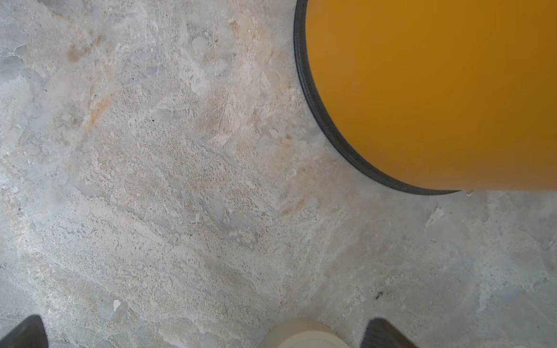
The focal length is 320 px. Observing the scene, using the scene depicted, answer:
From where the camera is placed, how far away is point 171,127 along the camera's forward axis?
23.0 cm

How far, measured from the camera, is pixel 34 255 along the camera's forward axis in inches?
7.58

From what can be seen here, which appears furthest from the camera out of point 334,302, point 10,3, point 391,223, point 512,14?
point 391,223

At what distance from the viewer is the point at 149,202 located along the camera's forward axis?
22.3cm

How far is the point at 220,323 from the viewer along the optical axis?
0.241 m

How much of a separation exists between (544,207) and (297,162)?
0.792 feet

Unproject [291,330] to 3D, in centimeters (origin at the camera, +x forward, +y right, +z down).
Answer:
(25.5, 0.6, 10.7)

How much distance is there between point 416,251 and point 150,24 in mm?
279

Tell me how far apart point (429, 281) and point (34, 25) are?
366 millimetres

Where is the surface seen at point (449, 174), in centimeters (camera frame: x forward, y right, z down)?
(23.1, 10.2, -0.1)

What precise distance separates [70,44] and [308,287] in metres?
0.251

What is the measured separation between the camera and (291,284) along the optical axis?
26.4 cm

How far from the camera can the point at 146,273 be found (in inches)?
8.72

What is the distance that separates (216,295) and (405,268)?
0.523 ft

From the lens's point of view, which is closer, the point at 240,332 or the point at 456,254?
the point at 240,332

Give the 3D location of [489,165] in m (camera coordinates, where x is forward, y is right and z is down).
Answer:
(0.200, 0.108, -0.005)

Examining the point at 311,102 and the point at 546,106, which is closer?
the point at 546,106

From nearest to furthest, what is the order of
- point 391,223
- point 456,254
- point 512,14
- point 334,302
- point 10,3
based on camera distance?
point 512,14, point 10,3, point 334,302, point 391,223, point 456,254

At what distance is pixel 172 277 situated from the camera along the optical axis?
8.99 inches

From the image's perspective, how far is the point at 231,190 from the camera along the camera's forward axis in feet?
0.810

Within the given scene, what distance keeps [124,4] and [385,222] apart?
0.266 meters

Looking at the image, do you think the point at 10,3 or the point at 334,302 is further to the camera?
the point at 334,302

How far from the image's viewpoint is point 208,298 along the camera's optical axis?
0.782 feet
